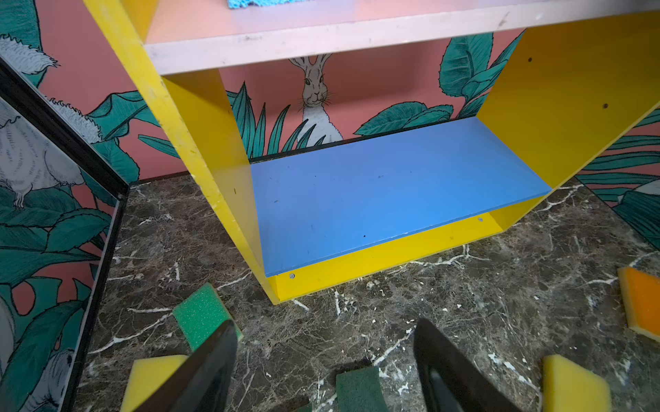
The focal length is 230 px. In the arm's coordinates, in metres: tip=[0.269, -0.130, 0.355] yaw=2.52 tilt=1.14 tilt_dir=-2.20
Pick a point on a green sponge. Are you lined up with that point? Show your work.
Green sponge: at (200, 313)
Spot straight below the gripper: (318, 379)
Offset right in the image ≈ -0.203 m
Offset up in the image ≈ 0.089 m
Image right, in the arm's axes = (cos(yaw), sin(yaw)) = (cos(2.52), sin(2.52)) = (-0.813, 0.582)
Image up, in the arm's axes = (-sin(yaw), cos(yaw)) = (-0.582, -0.813)
Move = offset right · image right + offset up · image up = -0.203 · (-0.813, 0.582) + 0.089 · (-0.582, -0.813) = (0.113, -0.191) m
New position = tip + move = (0.269, -0.130) + (0.113, -0.191) = (0.382, -0.321) m
Length of the move = √(0.113² + (-0.191)²) = 0.222 m
Lined up (within 0.02 m)? 0.222 ≥ 0.02, so no
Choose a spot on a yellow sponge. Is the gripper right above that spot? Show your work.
Yellow sponge: at (152, 371)
Spot straight below the gripper: (318, 379)
Offset right in the image ≈ -0.248 m
Offset up in the image ≈ 0.012 m
Image right, in the arm's axes = (cos(yaw), sin(yaw)) = (cos(2.52), sin(2.52)) = (-0.813, 0.582)
Image up, in the arm's axes = (-sin(yaw), cos(yaw)) = (-0.582, -0.813)
Move = offset right · image right + offset up · image up = -0.248 · (-0.813, 0.582) + 0.012 · (-0.582, -0.813) = (0.195, -0.154) m
New position = tip + move = (0.269, -0.130) + (0.195, -0.154) = (0.464, -0.284) m
Length of the move = √(0.195² + (-0.154)²) = 0.248 m
Lined up (within 0.02 m)? 0.248 ≥ 0.02, so no
